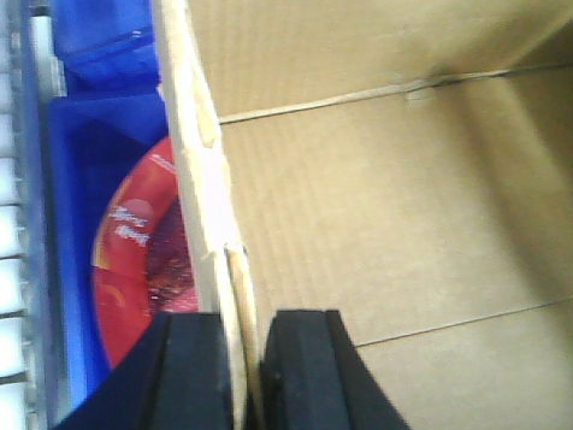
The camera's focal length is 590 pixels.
What's the camera's distance to point <229, 9>? No need to be exact.
=> 266 millimeters
Estimate the camera's range to point <468, 123>. No need to be exact.
=> 381 millimeters
How far off is point <364, 212> from whoever took this picture? No need to be exact.
=> 343 millimeters
